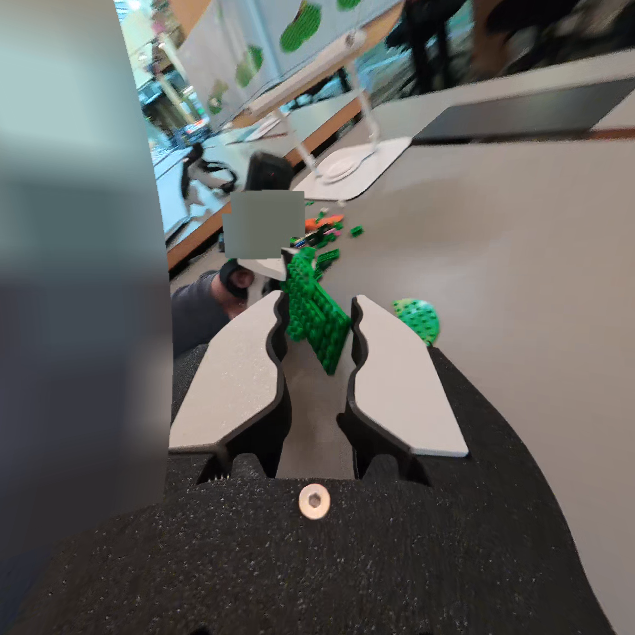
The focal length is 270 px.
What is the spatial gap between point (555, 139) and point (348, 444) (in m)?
0.398

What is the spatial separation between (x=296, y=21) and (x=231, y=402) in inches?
20.67

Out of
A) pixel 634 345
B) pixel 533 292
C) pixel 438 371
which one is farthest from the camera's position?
pixel 533 292

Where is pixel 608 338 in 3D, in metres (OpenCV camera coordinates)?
(0.180, 0.013, 0.165)

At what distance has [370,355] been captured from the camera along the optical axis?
0.290 feet

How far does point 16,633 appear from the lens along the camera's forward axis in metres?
0.038

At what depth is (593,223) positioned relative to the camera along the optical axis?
21.4 centimetres

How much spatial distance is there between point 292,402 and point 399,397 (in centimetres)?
19.2

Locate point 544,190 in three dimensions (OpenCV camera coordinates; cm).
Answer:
(22.1, -12.4, 25.9)

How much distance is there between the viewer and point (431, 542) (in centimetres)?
4.4

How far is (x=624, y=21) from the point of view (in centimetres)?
121.5

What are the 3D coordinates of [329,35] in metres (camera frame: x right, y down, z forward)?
(0.016, -0.384, 0.363)

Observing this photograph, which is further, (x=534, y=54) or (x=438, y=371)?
(x=534, y=54)

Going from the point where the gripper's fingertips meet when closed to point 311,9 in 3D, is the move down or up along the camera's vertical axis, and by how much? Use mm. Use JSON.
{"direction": "up", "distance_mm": 401}

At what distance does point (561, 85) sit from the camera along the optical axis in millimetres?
347

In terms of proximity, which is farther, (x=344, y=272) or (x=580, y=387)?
(x=344, y=272)

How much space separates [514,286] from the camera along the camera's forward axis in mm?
215

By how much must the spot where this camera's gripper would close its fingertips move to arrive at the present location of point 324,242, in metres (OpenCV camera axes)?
(0.010, -0.101, 0.250)

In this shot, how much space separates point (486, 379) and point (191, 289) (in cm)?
31.3

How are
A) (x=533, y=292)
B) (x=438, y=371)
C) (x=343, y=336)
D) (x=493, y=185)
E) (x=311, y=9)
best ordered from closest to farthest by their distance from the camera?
(x=438, y=371) → (x=343, y=336) → (x=533, y=292) → (x=493, y=185) → (x=311, y=9)

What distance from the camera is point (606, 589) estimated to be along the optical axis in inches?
4.48

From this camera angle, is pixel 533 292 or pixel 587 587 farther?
pixel 533 292

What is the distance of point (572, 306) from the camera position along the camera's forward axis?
0.609 ft

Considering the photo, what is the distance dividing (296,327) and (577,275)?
0.211m

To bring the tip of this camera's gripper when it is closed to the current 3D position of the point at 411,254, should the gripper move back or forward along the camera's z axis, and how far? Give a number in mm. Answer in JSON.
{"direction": "forward", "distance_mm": 152}

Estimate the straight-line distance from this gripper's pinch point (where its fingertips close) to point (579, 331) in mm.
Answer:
175
